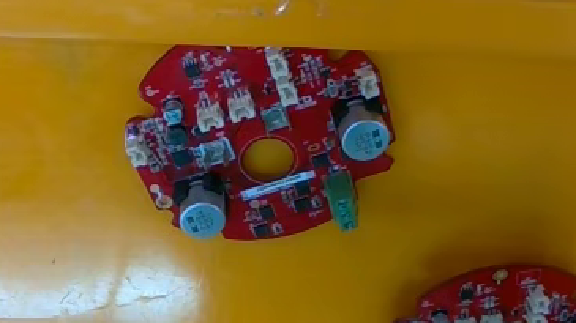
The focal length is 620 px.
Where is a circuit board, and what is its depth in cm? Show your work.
Location: (201, 112)
Edges: (125, 141), (387, 146)
Apparent size = √((387 - 125)² + (146 - 141)²) = 262 px
Actual size ≈ 8.9 cm
Depth = focal length × actual size / apparent size = 620 × 8.9 / 262 = 21.1 cm
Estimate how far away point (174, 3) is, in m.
0.145
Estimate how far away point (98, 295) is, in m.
0.253
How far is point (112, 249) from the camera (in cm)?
24.4
